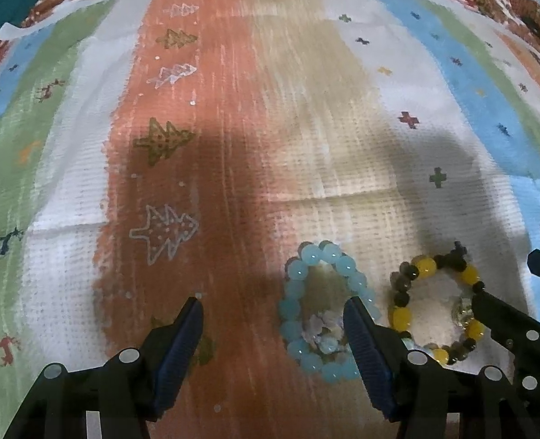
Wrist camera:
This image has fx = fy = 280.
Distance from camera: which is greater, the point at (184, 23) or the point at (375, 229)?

The point at (184, 23).

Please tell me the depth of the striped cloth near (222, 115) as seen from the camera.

7.3 inches.

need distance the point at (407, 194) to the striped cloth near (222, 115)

5.5 inches.

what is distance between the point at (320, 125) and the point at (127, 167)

5.3 inches.

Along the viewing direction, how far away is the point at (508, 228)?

6.5 inches.

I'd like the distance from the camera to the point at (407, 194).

6.8 inches.

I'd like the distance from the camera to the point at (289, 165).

6.9 inches.

